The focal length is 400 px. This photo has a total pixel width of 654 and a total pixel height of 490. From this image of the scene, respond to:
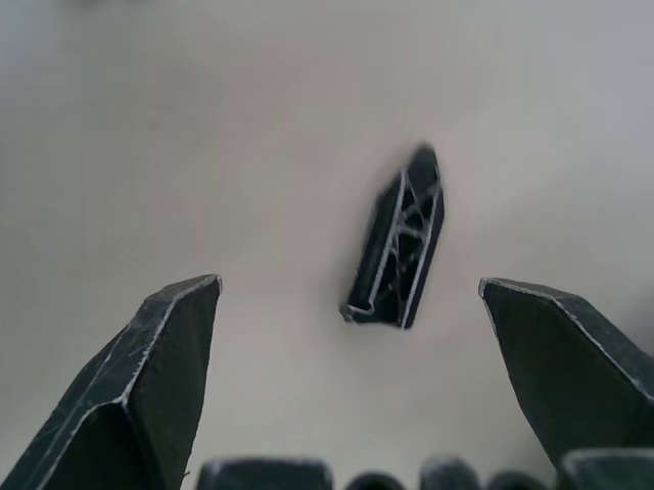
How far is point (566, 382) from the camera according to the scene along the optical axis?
71 millimetres

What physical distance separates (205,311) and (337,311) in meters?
0.075

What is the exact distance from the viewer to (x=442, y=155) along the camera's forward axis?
0.166m

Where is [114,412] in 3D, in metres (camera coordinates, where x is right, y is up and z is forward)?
(-0.030, -0.025, 0.056)

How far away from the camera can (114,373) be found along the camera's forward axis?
6.0cm

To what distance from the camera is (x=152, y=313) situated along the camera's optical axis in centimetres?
7.0

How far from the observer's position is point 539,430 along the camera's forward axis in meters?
0.081

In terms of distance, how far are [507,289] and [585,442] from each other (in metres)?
0.033

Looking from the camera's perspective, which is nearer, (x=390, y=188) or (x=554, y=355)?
(x=554, y=355)

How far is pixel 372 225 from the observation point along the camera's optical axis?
0.163 meters

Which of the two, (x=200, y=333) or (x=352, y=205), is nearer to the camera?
(x=200, y=333)

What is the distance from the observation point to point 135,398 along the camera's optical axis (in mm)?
58

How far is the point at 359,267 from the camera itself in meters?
0.154

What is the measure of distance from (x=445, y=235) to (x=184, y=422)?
12.1 cm

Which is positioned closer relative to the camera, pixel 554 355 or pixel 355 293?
pixel 554 355

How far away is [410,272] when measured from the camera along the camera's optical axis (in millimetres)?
147

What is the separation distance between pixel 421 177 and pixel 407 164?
0.015m

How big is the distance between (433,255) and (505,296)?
6.8 cm

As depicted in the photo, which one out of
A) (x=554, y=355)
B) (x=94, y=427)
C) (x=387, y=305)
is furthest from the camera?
(x=387, y=305)

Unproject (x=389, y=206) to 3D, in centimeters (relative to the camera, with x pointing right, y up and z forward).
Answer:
(2.2, 1.1, 15.1)

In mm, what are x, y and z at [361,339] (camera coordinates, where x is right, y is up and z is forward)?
(12, -40, 156)

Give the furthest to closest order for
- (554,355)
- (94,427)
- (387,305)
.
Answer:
(387,305) → (554,355) → (94,427)
